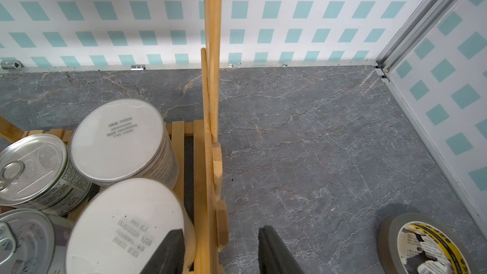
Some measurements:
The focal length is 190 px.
How far is the tape roll at (429, 265) from my fingertips (cm)?
Distance is 30.1 cm.

How far is the white-lidded jar at (120, 144) from my fingertips (cm)?
Distance is 13.6 cm.

How far is the tin can at (32, 178) from my fingertips (cm)?
Distance is 22.8 cm.

